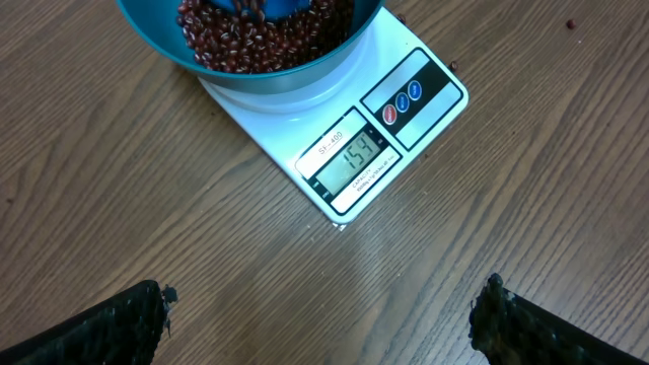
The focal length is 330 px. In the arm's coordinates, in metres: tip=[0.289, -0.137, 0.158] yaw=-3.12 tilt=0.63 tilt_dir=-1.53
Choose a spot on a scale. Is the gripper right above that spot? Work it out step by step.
Scale: pixel (343, 131)
Going straight down, the gripper lands at: (327, 263)
Gap right in the picture: about 0.012 m
Gap up in the picture: about 0.101 m
Picture right, in the arm's axes = (cos(yaw), sin(yaw)) = (cos(-3.12), sin(-3.12)) = (-1.000, -0.022)
Picture up, in the arm's axes = (-sin(yaw), cos(yaw)) = (0.022, -1.000)
Move = gap right * picture right + gap up * picture up = 0.012 * (-1.000, -0.022) + 0.101 * (0.022, -1.000) = (-0.010, -0.101) m
Goal = tip + move = (0.289, -0.137) + (-0.010, -0.101) = (0.279, -0.238) m
Length of the move = sqrt((-0.010)^2 + (-0.101)^2) = 0.101 m
Lined up (within 0.02 m)? 0.101 >= 0.02, so no
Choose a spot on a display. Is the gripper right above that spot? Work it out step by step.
Display: pixel (352, 158)
Going straight down, the gripper lands at: (327, 263)
Gap right in the picture: about 0.019 m
Gap up in the picture: about 0.080 m
Picture right, in the arm's axes = (cos(yaw), sin(yaw)) = (cos(-3.12), sin(-3.12)) = (-1.000, -0.022)
Picture up, in the arm's axes = (-sin(yaw), cos(yaw)) = (0.022, -1.000)
Move = gap right * picture right + gap up * picture up = 0.019 * (-1.000, -0.022) + 0.080 * (0.022, -1.000) = (-0.017, -0.080) m
Goal = tip + move = (0.289, -0.137) + (-0.017, -0.080) = (0.272, -0.217) m
Length of the move = sqrt((-0.017)^2 + (-0.080)^2) = 0.082 m
Lined up (within 0.02 m)? 0.082 >= 0.02, so no
